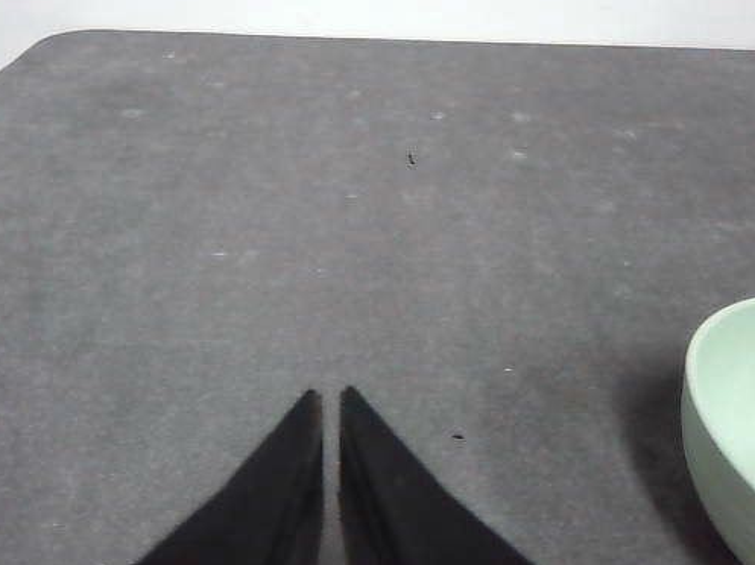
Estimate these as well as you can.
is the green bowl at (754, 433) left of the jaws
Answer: nope
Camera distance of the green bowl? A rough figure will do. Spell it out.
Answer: ten inches
